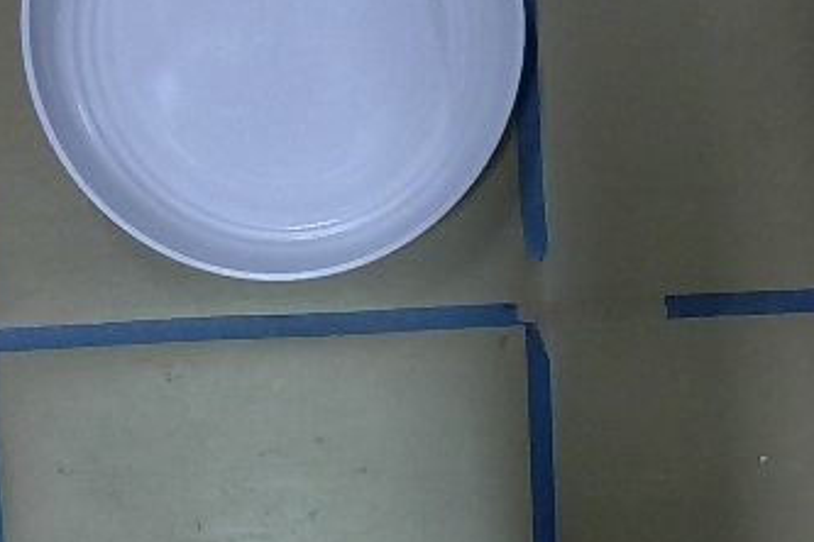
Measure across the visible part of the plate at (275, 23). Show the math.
Real span ≈ 20.1 cm
Opposite edges: (23, 25), (524, 25)
Span in pixels = 524 − 23 = 501 px
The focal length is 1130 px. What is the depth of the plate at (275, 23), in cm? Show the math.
Depth = focal length × real span ÷ span in pixels = 1130 × 20.1 ÷ 501 = 45.3 cm
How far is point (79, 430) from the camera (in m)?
0.489
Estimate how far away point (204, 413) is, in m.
0.489
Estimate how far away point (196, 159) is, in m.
0.474
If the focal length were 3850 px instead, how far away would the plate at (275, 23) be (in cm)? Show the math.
Depth = focal length × real span ÷ span in pixels = 3850 × 20.1 ÷ 501 = 154.5 cm
